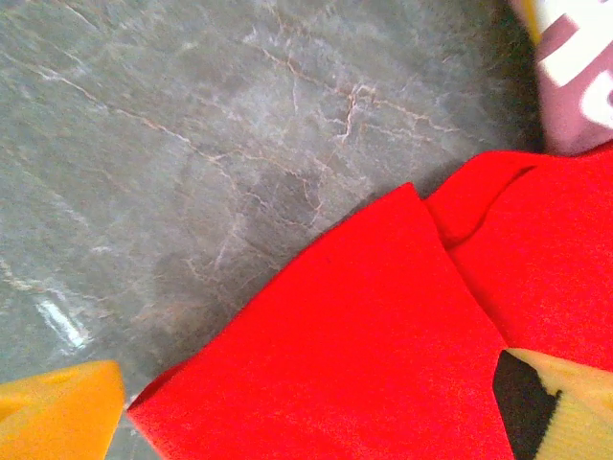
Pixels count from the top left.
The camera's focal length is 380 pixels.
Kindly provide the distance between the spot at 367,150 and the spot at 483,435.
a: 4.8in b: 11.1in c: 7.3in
a

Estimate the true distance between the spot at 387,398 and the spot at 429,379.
0.7in

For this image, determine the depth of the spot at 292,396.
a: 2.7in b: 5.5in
b

